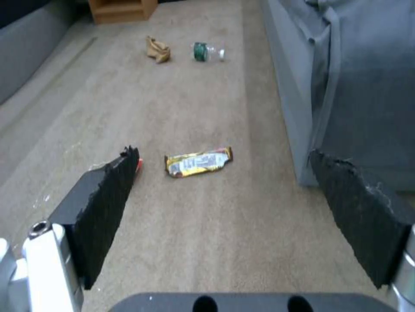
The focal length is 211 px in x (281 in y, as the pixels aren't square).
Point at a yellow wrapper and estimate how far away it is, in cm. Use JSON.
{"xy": [198, 162], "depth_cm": 62.8}
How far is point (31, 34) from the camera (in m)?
1.121
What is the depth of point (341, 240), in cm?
46.7
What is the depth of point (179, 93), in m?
0.889
